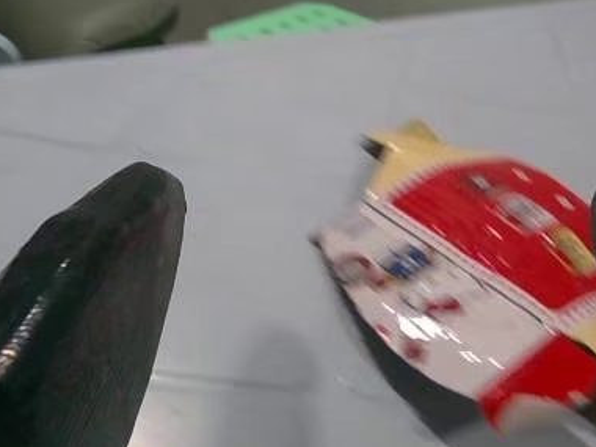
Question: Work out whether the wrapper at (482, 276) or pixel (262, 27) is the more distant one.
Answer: pixel (262, 27)

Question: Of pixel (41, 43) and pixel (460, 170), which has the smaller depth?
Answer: pixel (460, 170)

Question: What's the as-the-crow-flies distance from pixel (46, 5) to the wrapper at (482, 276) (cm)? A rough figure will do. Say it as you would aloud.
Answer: eighty-six centimetres

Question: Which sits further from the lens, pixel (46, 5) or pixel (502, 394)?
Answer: pixel (46, 5)

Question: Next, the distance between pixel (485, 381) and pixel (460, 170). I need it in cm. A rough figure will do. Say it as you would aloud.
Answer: eleven centimetres

